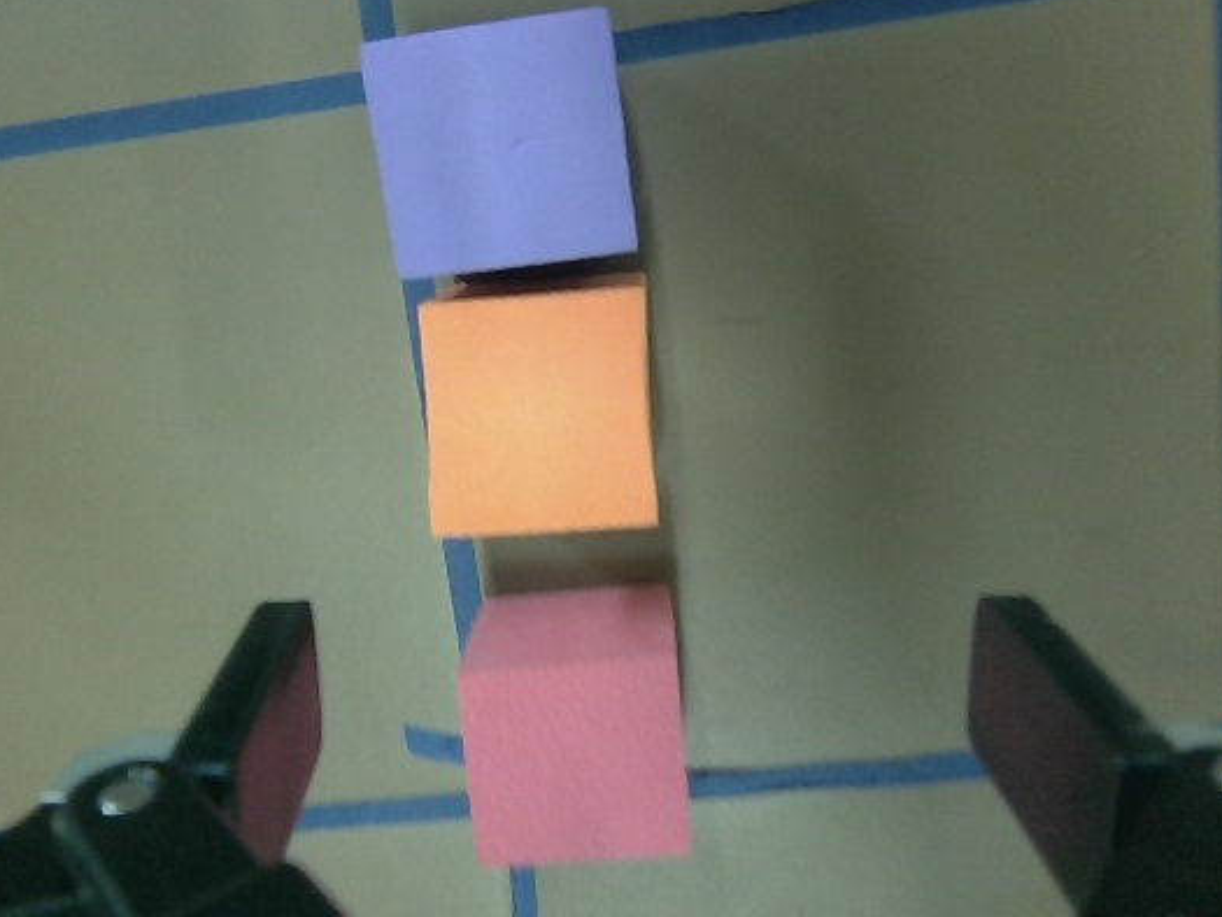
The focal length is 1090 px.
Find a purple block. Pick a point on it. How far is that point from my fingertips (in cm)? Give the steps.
Where the fingertips would meet: at (644, 619), depth ≈ 15.9 cm
Purple block: at (496, 124), depth ≈ 26.4 cm
Ahead = object depth - fingertip depth = 26.4 - 15.9 = 10.5 cm
Right of the fingertips ≈ -2.8 cm
Down from the fingertips ≈ -9.4 cm
Distance = √(ahead² + right² + down²) = √(10.5² + (-2.8)² + (-9.4)²) = 14.4 cm
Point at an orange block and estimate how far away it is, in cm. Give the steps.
Location: (534, 375)
Edge pixels: (532, 293), (546, 532)
Apparent span = √((546 - 532)² + (532 - 293)²) = 239 px
Real span ≈ 6.2 cm
Distance from the camera = focal length · real span / apparent span = 1090 · 6.2 / 239 = 28.3 cm
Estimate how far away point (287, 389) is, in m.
0.34
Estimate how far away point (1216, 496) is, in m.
0.33
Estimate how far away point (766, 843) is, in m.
0.36
